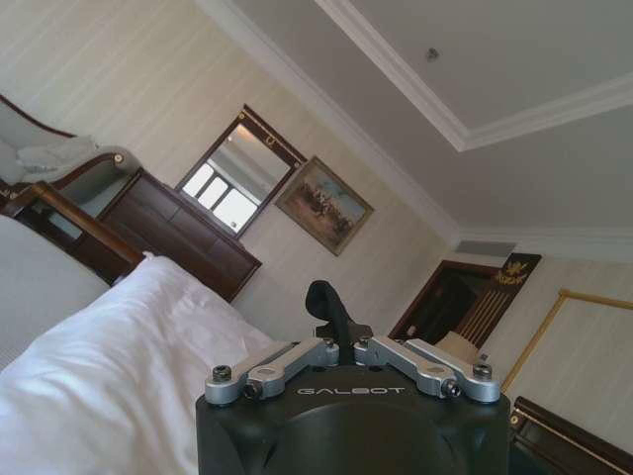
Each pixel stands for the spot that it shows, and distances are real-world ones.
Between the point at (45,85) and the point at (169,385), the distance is 3.52 meters.
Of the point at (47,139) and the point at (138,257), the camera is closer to the point at (138,257).
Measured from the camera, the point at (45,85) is 3.06 meters away.
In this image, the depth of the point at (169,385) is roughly 0.52 meters.
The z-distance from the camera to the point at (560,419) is 2.07 meters.
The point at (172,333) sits 0.77 meters from the camera.
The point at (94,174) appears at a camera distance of 2.64 meters.
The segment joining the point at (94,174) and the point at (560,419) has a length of 3.21 meters.
